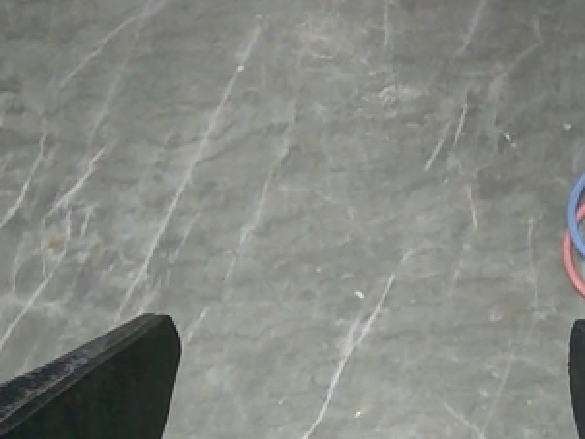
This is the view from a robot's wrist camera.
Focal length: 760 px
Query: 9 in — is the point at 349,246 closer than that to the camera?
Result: no
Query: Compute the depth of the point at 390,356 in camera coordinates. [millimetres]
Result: 338 mm from the camera.
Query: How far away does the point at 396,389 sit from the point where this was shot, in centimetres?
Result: Its depth is about 33.6 cm.
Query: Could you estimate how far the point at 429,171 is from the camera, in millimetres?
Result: About 339 mm from the camera.
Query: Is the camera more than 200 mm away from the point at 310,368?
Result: yes
